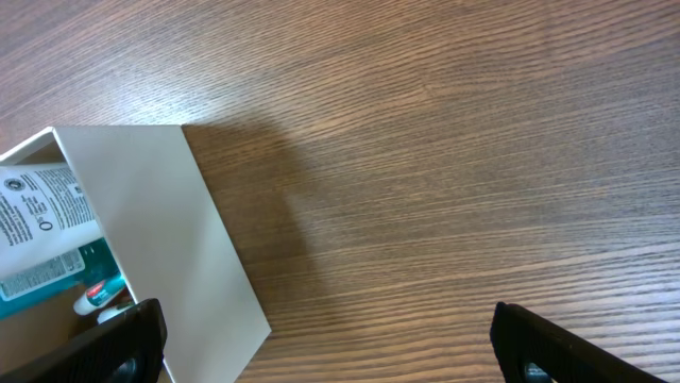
distance from camera to the surface at (317,280) ... 27.1 cm
distance from camera to the surface at (52,290) ... 24.8 cm
distance from camera to the surface at (372,302) ... 26.3 cm
distance from camera to the surface at (88,251) ... 27.1 cm
